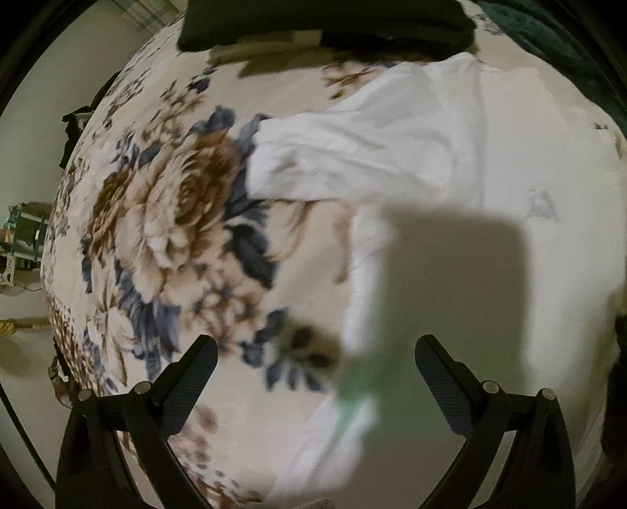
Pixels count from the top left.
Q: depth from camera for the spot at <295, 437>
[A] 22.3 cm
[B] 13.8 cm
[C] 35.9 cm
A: B
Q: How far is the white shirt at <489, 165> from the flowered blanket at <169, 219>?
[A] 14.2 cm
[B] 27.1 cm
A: B
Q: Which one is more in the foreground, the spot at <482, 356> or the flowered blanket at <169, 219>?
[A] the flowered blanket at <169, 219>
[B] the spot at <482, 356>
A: B
